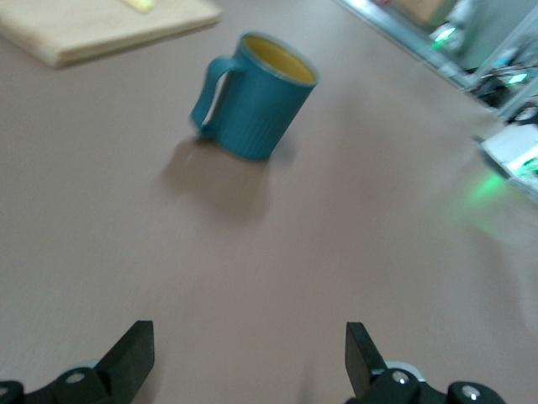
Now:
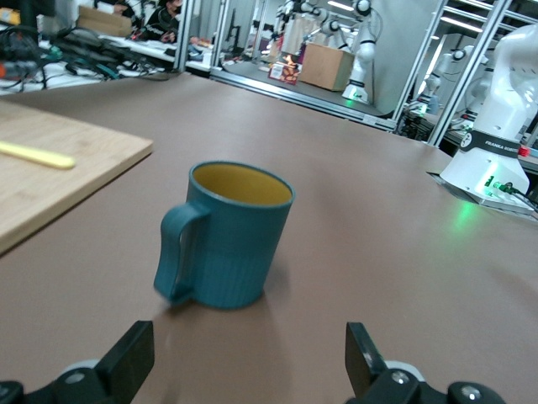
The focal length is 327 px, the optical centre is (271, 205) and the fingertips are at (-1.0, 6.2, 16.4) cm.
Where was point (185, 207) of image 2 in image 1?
[229, 59]
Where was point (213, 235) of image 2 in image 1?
[243, 90]
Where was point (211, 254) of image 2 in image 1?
[238, 106]
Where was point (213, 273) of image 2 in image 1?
[235, 122]
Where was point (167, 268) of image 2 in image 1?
[203, 104]
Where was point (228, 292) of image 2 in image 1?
[242, 142]
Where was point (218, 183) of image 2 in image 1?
[260, 50]
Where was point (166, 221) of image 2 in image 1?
[212, 65]
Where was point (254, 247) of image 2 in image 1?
[271, 112]
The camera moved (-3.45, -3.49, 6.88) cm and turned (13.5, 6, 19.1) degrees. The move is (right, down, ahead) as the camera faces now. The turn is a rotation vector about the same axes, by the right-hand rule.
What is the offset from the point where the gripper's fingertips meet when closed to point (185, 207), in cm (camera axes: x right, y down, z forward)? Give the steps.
Same point in image 1: (229, 59)
Lens distortion: small
With the camera's turn undone = (229, 59) rotated by (-13.5, -6, -19.1) degrees = (166, 166)
Shift in y = 166 − 207 = -41 px
Pixels from centre = 166 − 205 = -39 px
Depth = (focal length × move down − pixels from centre × move ahead) ÷ shift = (327 × (-3.49) − (-39) × 6.88) ÷ (-41) = (-1141.23 − (-268.32)) ÷ (-41) = -872.91 ÷ (-41) = 21.3 cm
Right of the camera = (x − centre x) × depth ÷ focal length = (185 − 271) × 21.3 ÷ 327 = -5.6 cm
Down from the camera = (y − centre y) × depth ÷ focal length = (207 − 205) × 21.3 ÷ 327 = 0.1 cm
Offset = (right, down, depth) − fingertips = (-5.6, 0.1, 21.3) − (-1.0, 6.2, 16.4) = (-4.6, -6.1, 4.9) cm
Between the fingers? no
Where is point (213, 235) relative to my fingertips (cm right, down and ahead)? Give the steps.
Same point in image 1: (243, 90)
Lens distortion: small
With the camera's turn undone = (243, 90) rotated by (-13.5, -6, -19.1) degrees = (188, 189)
Shift in y = 189 − 235 = -46 px
Pixels from centre = 189 − 205 = -16 px
Depth = (focal length × move down − pixels from centre × move ahead) ÷ shift = (327 × (-3.49) − (-16) × 6.88) ÷ (-46) = (-1141.23 − (-110.08)) ÷ (-46) = -1031.15 ÷ (-46) = 22.4 cm
Right of the camera = (x − centre x) × depth ÷ focal length = (213 − 271) × 22.4 ÷ 327 = -4.0 cm
Down from the camera = (y − centre y) × depth ÷ focal length = (235 − 205) × 22.4 ÷ 327 = 2.1 cm
Offset = (right, down, depth) − fingertips = (-4.0, 2.1, 22.4) − (-1.0, 6.2, 16.4) = (-3.0, -4.1, 6.0) cm
Between the fingers? no
